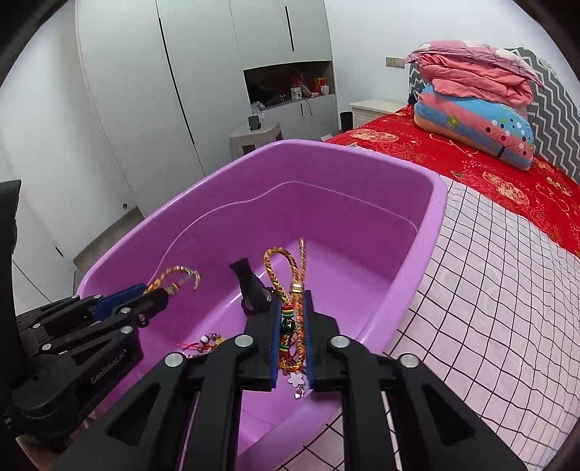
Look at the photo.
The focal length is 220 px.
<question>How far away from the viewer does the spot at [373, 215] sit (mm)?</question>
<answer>Its depth is about 273 millimeters.</answer>
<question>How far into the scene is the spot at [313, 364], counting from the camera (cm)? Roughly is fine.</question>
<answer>The camera is 7 centimeters from the spot at [313, 364].</answer>
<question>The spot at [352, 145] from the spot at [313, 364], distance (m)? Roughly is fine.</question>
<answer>Roughly 0.76 meters in a straight line.</answer>
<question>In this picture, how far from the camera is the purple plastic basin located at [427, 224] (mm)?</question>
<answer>About 141 millimeters.</answer>
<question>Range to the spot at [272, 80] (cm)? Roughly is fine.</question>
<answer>167 centimeters.</answer>
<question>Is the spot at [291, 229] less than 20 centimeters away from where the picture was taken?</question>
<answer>No</answer>
